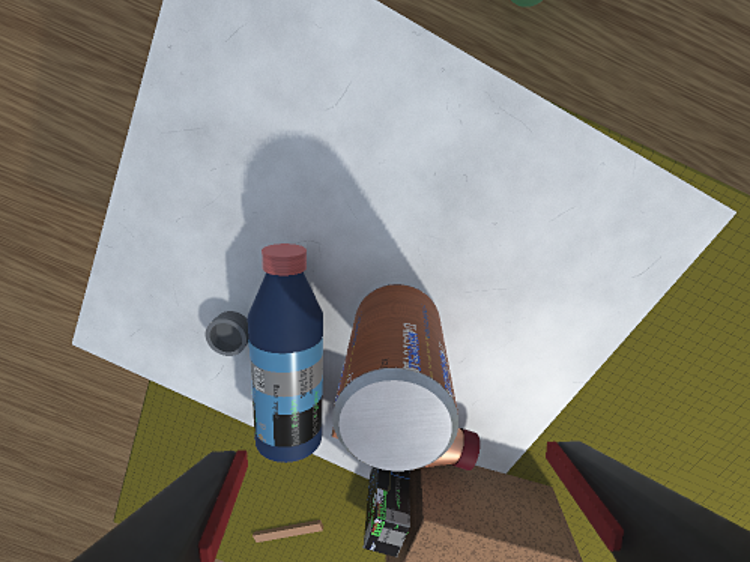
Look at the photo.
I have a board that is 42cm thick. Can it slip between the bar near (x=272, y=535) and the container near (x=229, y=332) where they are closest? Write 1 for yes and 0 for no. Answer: 0
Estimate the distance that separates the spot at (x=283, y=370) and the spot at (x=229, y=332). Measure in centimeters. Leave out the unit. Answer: 8
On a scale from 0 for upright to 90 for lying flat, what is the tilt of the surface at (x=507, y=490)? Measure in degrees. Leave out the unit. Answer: 0
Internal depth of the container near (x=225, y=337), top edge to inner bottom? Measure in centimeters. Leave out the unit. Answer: 1
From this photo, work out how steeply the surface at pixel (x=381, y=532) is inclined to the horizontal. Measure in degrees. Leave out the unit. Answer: 1
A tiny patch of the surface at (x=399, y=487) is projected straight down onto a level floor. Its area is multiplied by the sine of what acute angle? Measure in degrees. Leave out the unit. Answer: 0
